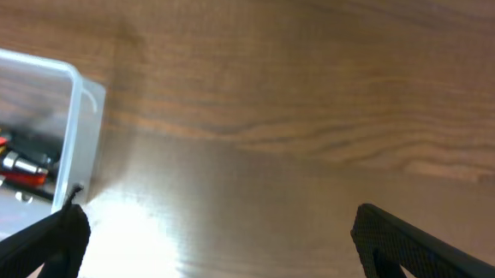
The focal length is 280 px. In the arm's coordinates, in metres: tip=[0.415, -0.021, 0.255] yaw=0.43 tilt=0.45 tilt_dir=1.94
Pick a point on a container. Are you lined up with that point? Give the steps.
Container: at (24, 92)
Spot straight below the gripper: (213, 156)
Gap right in the picture ≈ -0.243 m
Gap up in the picture ≈ 0.081 m
Picture right, in the arm's axes = (cos(yaw), sin(yaw)) = (cos(0.43), sin(0.43)) = (0.909, 0.417)
Picture up, in the arm's axes = (-sin(yaw), cos(yaw)) = (-0.417, 0.909)
Move = gap right × picture right + gap up × picture up = -0.243 × (0.909, 0.417) + 0.081 × (-0.417, 0.909) = (-0.255, -0.028) m
Goal = tip + move = (0.415, -0.021) + (-0.255, -0.028) = (0.160, -0.049) m
Distance to move = √((-0.255)² + (-0.028)²) = 0.257 m
Lined up (within 0.02 m)? 0.257 ≥ 0.02, so no
